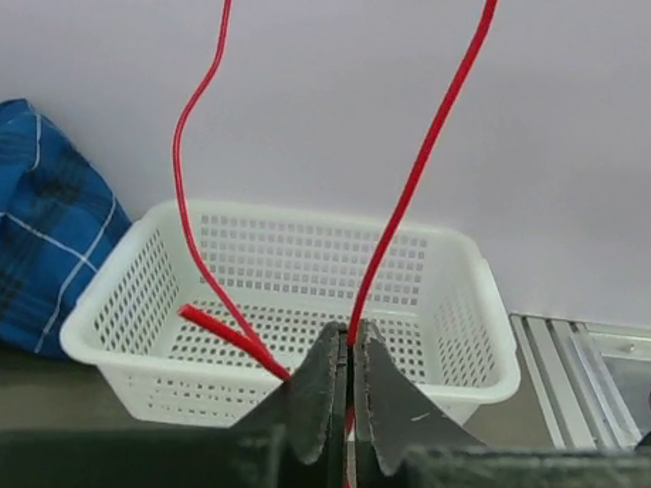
Q1. Estimate the distance that separates the surface at 531,74 and the surface at 329,422.
(a) 20.4 in
(b) 11.1 in
A1. a

Q2. Estimate the distance that separates the surface at 440,51 and the surface at 648,56.
(a) 7.6 in
(b) 12.2 in
A2. a

Q3. Estimate the distance that separates the surface at 50,353 and the surface at 565,91.
(a) 32.8 in
(b) 8.7 in
(c) 13.5 in
(d) 21.1 in
A3. d

Q4. The surface at 433,248 — depth?
(a) 24.0 in
(b) 11.9 in
A4. a

Q5. In this picture, how far from the camera is the surface at 531,74?
(a) 20.7 in
(b) 44.2 in
(c) 9.7 in
A5. a

Q6. Which has more distance from the camera: the surface at 648,56 or the surface at 329,422?
(a) the surface at 329,422
(b) the surface at 648,56
A6. b

Q7. i need the depth for the surface at 440,51
(a) 11.1 in
(b) 39.0 in
(c) 20.8 in
A7. c

Q8. the depth at the surface at 565,91?
(a) 181.2 in
(b) 88.0 in
(c) 20.8 in
(d) 42.8 in
A8. c

